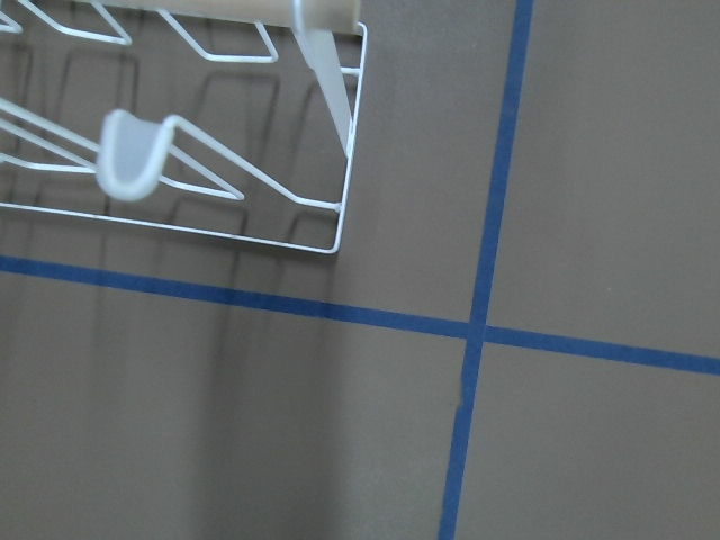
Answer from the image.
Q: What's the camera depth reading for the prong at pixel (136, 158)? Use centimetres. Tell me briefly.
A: 15.2 cm, roughly.
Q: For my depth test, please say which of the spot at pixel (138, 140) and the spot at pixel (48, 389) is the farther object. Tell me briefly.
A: Farther: the spot at pixel (48, 389)
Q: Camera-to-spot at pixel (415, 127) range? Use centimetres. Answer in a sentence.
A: I'd estimate 30.6 cm.
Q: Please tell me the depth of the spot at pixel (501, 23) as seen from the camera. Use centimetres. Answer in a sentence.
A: I'd estimate 30.3 cm.
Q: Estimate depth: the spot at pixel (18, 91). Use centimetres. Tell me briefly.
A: Estimated at 31.3 cm.
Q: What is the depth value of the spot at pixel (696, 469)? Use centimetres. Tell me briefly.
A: About 30.2 cm from the camera.
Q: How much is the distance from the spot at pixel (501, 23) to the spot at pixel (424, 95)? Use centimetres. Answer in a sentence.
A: The distance is about 6.1 cm.
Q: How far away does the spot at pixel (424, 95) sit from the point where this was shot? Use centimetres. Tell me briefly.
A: Somewhere near 30.5 cm.
